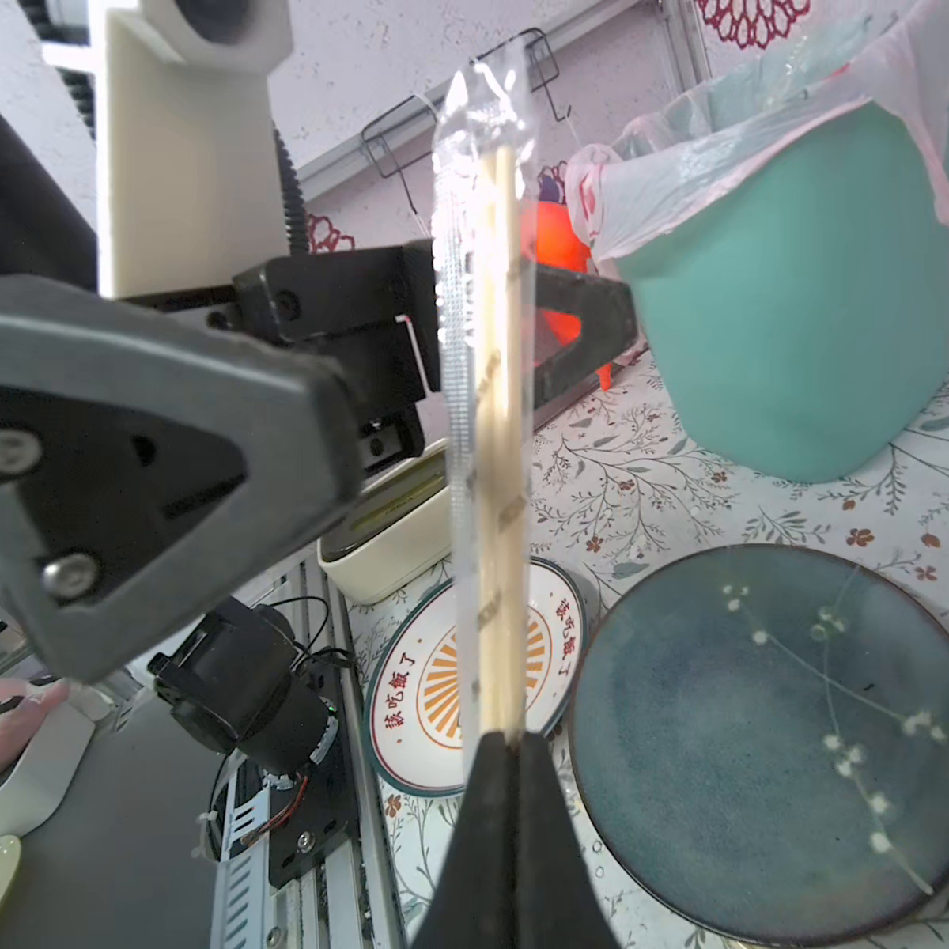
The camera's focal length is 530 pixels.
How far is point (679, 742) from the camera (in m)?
0.318
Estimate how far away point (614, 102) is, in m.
0.694
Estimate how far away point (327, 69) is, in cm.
57.7
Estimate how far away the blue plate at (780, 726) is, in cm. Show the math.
True size ≈ 20.7 cm
Edges: (677, 911), (883, 578)
Apparent size = √((883 - 677)² + (911 - 578)²) = 392 px
Distance from the camera = focal length × true size / apparent size = 530 × 20.7 / 392 = 28.0 cm
